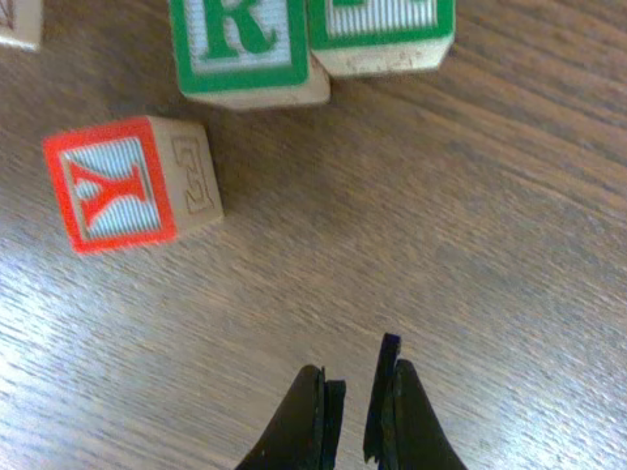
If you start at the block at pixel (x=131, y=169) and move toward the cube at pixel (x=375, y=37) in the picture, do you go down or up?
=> up
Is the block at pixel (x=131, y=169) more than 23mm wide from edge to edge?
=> yes
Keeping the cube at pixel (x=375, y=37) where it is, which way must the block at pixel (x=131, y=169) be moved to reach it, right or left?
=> right
